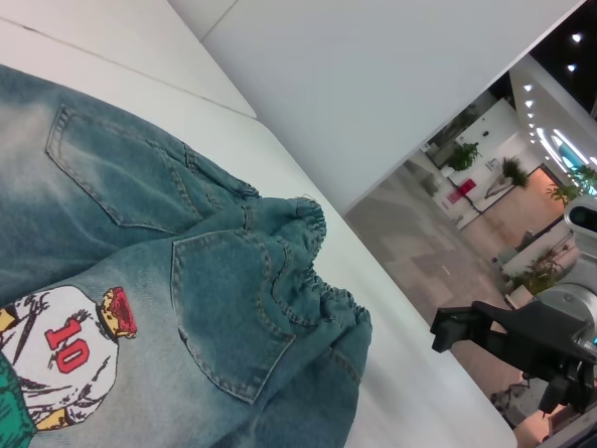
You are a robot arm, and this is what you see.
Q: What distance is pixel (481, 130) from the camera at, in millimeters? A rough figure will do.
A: approximately 6041 millimetres
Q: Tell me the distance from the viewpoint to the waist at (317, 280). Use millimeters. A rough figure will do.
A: approximately 572 millimetres
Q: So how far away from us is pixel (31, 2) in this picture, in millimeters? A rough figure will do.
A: approximately 573 millimetres
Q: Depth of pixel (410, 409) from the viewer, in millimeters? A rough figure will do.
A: approximately 585 millimetres
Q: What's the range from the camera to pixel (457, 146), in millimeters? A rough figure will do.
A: approximately 6114 millimetres
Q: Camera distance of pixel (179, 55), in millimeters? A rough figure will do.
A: approximately 849 millimetres
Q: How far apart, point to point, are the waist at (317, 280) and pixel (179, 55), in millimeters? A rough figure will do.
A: approximately 438 millimetres
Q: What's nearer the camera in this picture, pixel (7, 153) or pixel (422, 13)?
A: pixel (7, 153)
